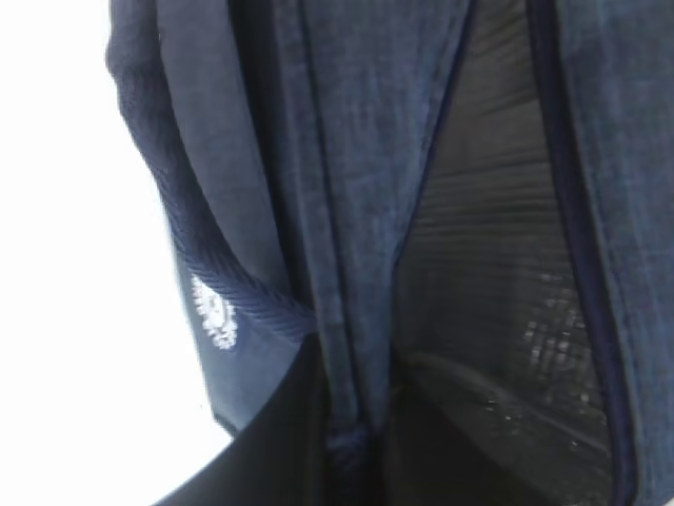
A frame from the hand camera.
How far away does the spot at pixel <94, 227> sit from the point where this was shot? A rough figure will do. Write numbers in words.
Thirty-three centimetres

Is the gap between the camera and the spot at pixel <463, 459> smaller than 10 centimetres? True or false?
True

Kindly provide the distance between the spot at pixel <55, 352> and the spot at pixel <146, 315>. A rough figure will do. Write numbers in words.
Six centimetres

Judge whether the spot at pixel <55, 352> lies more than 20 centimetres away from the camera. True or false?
True

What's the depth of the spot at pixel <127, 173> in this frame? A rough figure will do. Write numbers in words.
Thirty-three centimetres

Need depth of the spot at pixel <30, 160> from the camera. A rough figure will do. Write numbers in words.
Thirty-three centimetres

